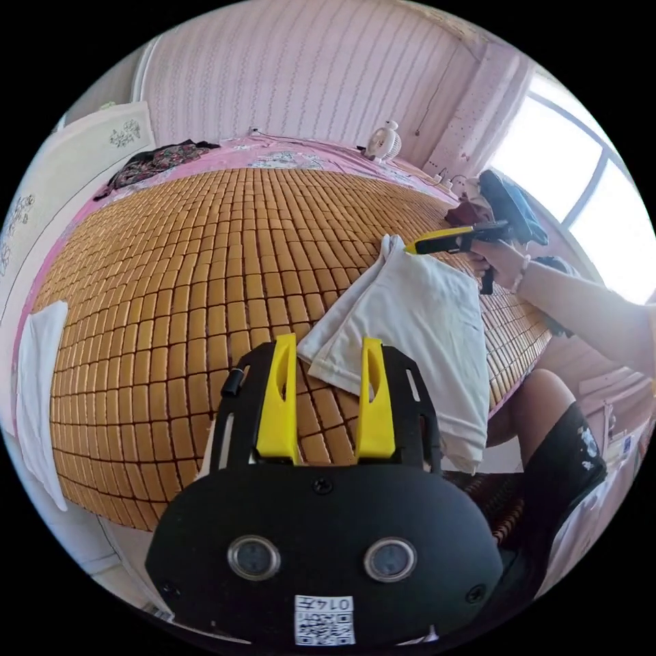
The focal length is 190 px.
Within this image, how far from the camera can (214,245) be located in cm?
30.0

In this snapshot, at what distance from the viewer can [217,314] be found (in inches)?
9.14

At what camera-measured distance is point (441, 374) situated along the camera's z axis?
259 mm

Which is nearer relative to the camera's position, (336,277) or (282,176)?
(336,277)

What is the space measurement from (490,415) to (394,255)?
0.358 meters

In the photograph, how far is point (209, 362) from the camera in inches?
7.93

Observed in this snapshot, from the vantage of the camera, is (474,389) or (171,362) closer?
(171,362)

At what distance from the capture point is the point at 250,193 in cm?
41.8

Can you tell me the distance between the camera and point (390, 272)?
0.335 metres

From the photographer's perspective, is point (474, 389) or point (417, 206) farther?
point (417, 206)

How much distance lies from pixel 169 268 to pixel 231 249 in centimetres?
11.7

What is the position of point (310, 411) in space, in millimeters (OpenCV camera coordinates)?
(-21, 86, 203)

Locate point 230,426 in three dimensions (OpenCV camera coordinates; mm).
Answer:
(-39, 37, 65)

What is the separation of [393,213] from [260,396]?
66.1 cm

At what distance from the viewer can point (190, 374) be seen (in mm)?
189

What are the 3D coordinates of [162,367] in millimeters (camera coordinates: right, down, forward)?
(-206, 42, 183)

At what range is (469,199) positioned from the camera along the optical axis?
1.916 feet

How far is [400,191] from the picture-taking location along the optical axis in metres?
0.711

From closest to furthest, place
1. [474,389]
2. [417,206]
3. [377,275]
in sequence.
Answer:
1. [474,389]
2. [377,275]
3. [417,206]

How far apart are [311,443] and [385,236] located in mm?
442

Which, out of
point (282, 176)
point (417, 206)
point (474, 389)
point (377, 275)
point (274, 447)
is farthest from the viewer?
point (417, 206)

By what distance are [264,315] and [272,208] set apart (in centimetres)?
31.7

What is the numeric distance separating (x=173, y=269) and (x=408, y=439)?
37.8 centimetres
